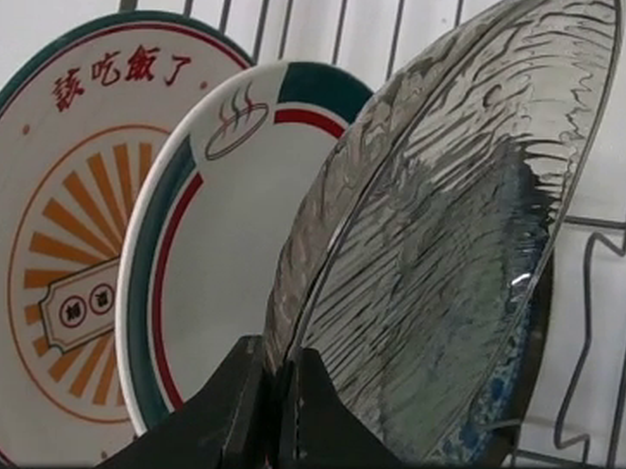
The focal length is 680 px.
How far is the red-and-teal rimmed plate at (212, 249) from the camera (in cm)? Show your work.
True size ≈ 13.6 cm
Opposite edges: (129, 413), (293, 63)
Apparent size = √((293 - 129)² + (413 - 63)²) = 387 px
Distance from the camera = focal length · true size / apparent size = 680 · 13.6 / 387 = 23.9 cm
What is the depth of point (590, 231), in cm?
32.7
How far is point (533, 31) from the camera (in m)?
0.16
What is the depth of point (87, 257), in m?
0.26
